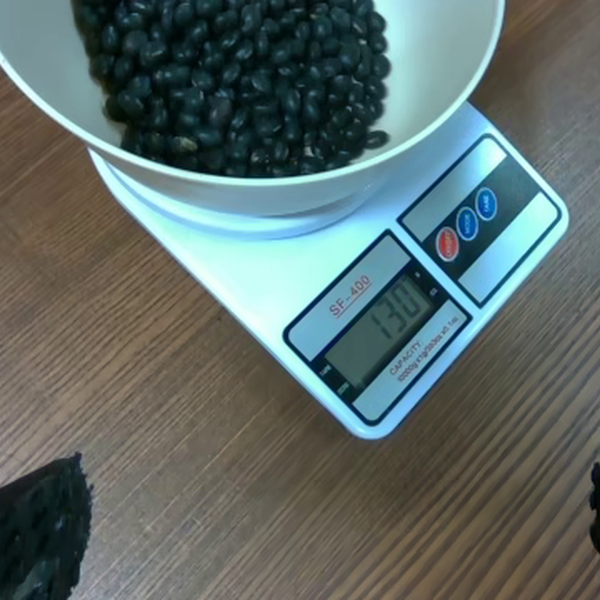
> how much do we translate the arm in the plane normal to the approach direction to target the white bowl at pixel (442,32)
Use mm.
36 to the right, 74 up
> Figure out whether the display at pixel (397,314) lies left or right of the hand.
right
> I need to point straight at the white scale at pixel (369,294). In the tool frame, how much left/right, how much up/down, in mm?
7 to the right, 29 down
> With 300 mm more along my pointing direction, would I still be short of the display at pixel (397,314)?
No.
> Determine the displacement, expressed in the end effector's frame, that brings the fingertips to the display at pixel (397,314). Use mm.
20 to the right, 37 down, 140 forward
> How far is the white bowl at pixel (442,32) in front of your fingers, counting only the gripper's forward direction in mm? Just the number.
169
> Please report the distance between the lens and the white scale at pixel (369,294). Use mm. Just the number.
236
